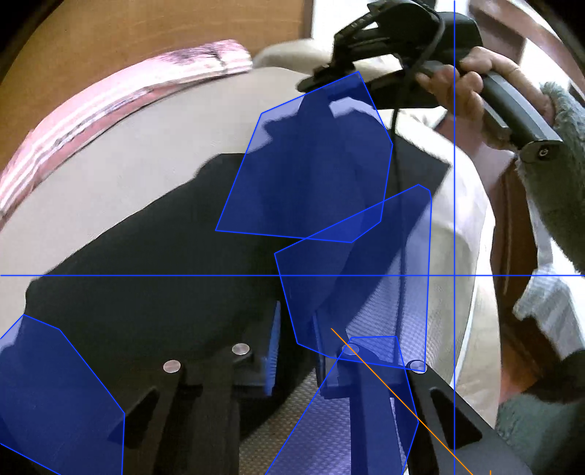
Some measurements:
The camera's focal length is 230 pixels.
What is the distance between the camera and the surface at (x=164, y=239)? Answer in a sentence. Its depth is about 7 in.
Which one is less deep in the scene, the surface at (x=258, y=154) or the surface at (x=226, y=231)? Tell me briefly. The surface at (x=226, y=231), by the look of it.
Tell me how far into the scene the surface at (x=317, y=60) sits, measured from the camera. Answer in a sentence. It's roughly 20 in from the lens.
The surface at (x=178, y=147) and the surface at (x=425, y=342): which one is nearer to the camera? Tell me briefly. Closer: the surface at (x=425, y=342)
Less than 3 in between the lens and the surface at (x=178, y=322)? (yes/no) no
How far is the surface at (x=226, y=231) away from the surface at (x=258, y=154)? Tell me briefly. Approximately 4 in.
